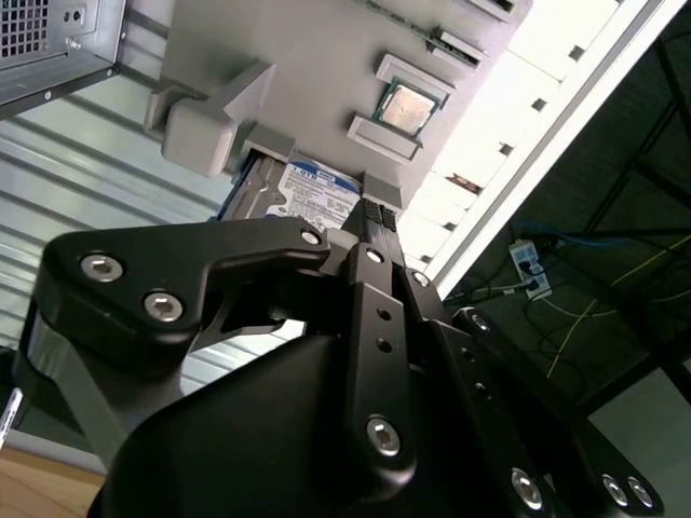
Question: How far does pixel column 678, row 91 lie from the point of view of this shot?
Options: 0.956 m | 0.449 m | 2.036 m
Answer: 0.956 m

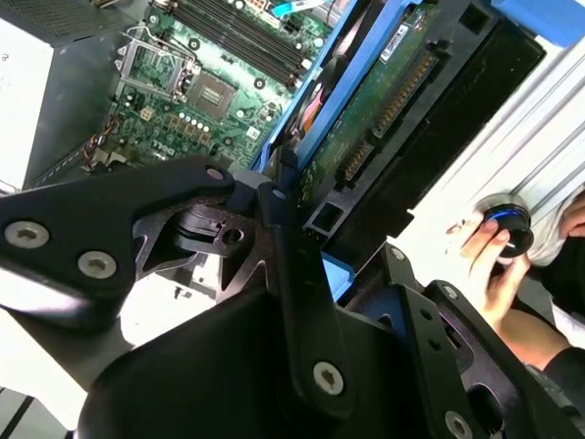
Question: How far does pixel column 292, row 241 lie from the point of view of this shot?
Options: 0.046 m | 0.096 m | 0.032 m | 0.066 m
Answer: 0.096 m

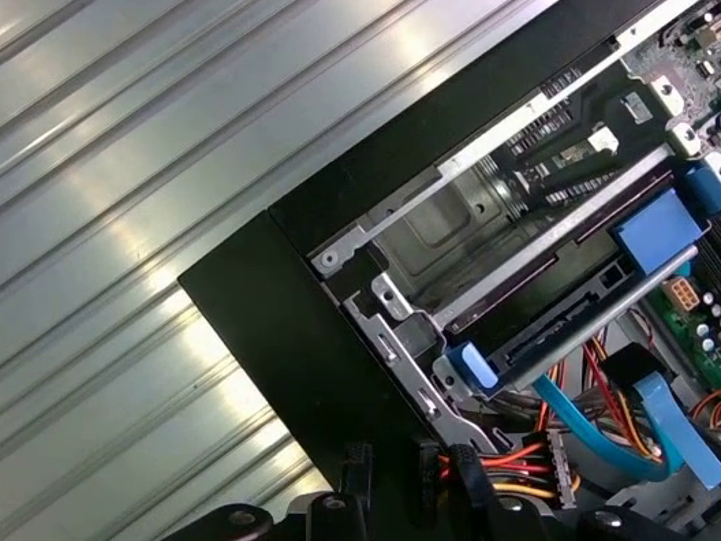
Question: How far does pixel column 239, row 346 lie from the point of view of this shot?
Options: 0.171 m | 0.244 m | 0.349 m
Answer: 0.171 m

